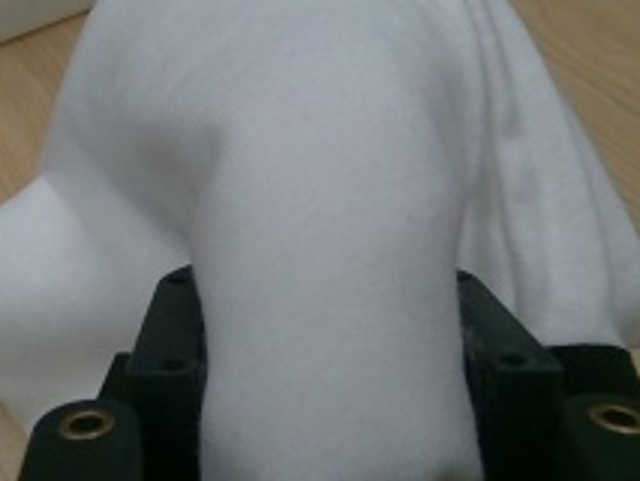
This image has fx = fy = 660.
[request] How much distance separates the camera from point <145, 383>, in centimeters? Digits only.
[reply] 6.9
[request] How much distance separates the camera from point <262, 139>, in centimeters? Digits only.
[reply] 7.6
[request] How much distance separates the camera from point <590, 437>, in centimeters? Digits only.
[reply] 6.7
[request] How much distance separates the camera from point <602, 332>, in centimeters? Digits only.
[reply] 9.9
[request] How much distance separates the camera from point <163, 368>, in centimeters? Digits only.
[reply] 7.2
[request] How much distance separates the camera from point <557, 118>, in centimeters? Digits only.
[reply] 10.7
